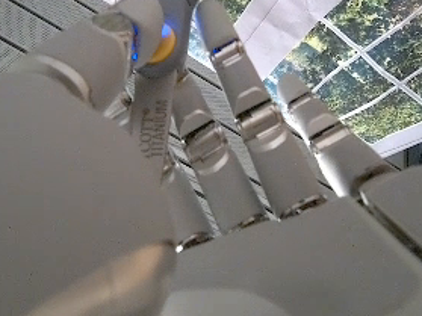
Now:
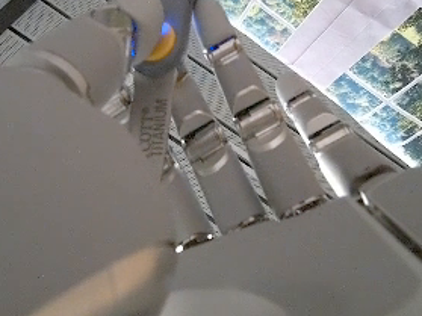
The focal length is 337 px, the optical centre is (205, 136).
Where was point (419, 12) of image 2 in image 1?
[319, 25]
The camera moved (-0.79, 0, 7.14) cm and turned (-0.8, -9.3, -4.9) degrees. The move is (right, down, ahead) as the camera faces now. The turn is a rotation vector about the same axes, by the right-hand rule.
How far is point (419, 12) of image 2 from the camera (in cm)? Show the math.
Match in image 1: (319, 25)
Lens distortion: small, but non-square pixels can throw off triangulation
Depth: about 64.3 cm
